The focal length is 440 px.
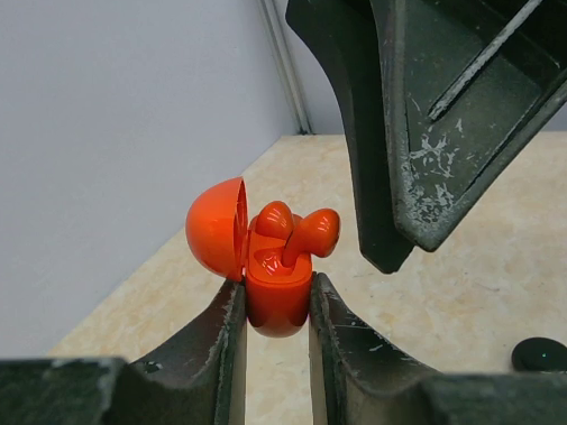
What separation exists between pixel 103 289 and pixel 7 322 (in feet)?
0.458

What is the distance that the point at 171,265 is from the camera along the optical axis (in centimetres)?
69.6

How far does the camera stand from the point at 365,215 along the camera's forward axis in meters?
0.141

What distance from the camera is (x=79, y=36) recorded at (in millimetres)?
608

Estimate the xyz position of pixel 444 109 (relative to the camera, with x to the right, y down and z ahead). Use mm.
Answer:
(44, -28, 122)

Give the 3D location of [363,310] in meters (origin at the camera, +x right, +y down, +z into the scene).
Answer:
(0.091, 0.111, 0.497)

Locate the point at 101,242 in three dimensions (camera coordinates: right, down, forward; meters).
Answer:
(-0.279, 0.047, 0.666)

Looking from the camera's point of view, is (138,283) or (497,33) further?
(138,283)

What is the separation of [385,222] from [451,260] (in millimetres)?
419

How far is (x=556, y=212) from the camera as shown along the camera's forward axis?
53.5 centimetres

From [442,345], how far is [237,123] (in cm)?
59.7

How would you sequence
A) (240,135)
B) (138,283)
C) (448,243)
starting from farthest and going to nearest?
1. (240,135)
2. (138,283)
3. (448,243)

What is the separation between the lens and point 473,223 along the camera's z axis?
562 millimetres

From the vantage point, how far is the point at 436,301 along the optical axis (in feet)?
1.564

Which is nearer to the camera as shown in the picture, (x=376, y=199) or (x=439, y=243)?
(x=439, y=243)

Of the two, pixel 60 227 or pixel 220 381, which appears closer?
pixel 220 381

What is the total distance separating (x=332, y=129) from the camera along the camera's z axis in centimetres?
100.1

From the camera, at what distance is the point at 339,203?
0.694 meters

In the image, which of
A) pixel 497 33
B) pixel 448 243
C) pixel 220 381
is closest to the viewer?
pixel 220 381

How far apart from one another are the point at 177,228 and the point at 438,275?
18.16 inches

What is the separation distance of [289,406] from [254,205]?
0.409m

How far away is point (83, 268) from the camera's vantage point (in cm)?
64.7

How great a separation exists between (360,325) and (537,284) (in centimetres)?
43.8
